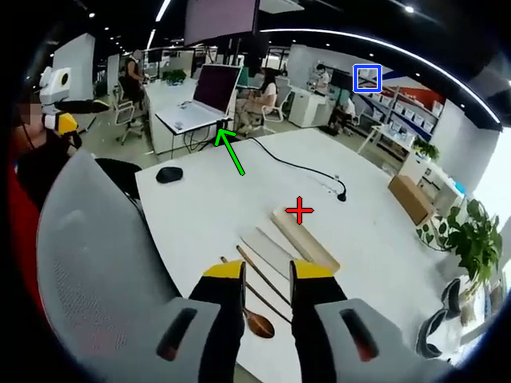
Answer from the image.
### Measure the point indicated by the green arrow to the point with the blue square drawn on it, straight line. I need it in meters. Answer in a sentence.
A string stretched from the point indicated by the green arrow to the point with the blue square drawn on it would measure 6.064 m.

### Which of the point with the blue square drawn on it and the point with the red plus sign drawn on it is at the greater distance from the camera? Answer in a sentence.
Checking the point with the blue square drawn on it against the point with the red plus sign drawn on it, the farther from the camera turns out to be the point with the blue square drawn on it.

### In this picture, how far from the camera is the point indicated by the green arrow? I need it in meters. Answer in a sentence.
The point indicated by the green arrow is at a depth of 0.919 m.

